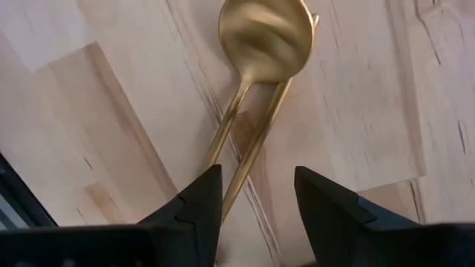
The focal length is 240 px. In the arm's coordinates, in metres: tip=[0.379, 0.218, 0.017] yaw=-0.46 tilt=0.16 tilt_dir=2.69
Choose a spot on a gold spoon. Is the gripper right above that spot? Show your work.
Gold spoon: at (259, 44)
Going straight down, the gripper lands at: (267, 156)
Gap right in the picture ≈ -0.005 m
Gap up in the picture ≈ 0.055 m
Picture right, in the arm's axes = (cos(yaw), sin(yaw)) = (cos(-0.46), sin(-0.46)) = (0.896, -0.444)
Picture up, in the arm's axes = (-sin(yaw), cos(yaw)) = (0.444, 0.896)
Move = gap right × picture right + gap up × picture up = -0.005 × (0.896, -0.444) + 0.055 × (0.444, 0.896) = (0.020, 0.052) m
Target = tip + move = (0.379, 0.218) + (0.020, 0.052) = (0.399, 0.270) m
Distance to move = √(0.020² + 0.052²) = 0.056 m
Lined up (within 0.02 m)? 0.056 ≥ 0.02, so no
